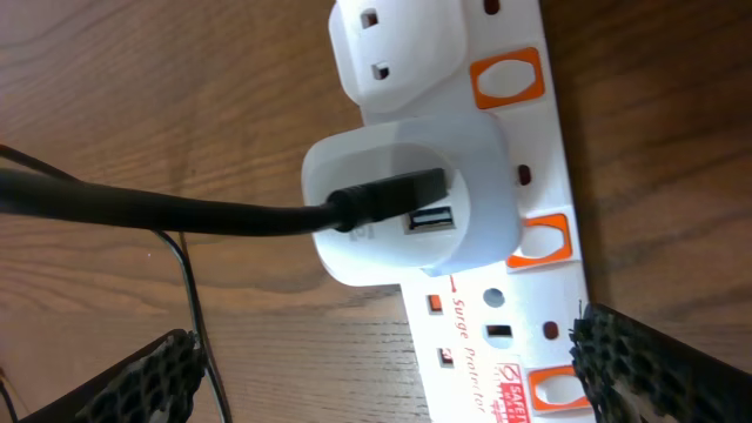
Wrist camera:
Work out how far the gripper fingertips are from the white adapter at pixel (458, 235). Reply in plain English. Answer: The gap is 0.038 m.
